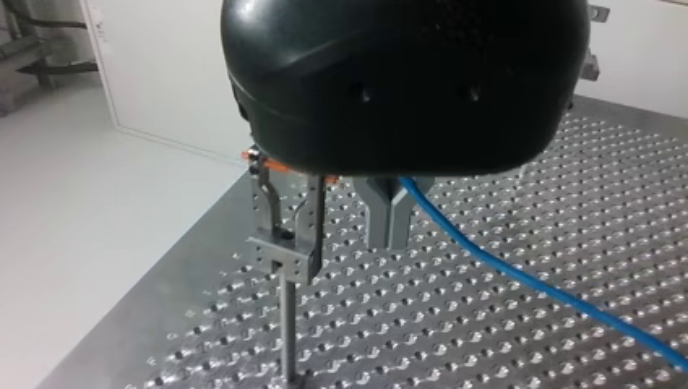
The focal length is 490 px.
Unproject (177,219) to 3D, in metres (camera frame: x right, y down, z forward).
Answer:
(-0.494, 0.028, 1.420)

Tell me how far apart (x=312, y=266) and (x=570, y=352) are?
0.214 m

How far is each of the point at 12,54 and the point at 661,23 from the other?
6.278 feet

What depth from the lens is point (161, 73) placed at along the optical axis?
149.1 cm

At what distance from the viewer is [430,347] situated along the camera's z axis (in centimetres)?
33.2

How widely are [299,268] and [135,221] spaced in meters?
1.324

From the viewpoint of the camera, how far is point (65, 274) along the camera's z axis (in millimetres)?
1260

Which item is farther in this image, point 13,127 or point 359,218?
point 13,127

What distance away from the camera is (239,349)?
31.8 centimetres

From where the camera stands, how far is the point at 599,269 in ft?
1.309

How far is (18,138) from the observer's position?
166.0 centimetres

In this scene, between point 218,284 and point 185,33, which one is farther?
point 185,33

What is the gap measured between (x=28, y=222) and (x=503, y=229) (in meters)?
1.405

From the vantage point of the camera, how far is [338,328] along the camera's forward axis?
0.338m

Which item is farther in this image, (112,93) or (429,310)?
(112,93)

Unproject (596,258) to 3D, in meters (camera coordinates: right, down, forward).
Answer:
(0.206, 0.041, 0.414)

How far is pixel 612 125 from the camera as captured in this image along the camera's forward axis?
58.9 centimetres

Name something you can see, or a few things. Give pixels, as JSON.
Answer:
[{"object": "thin blue cable", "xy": [505, 265]}]
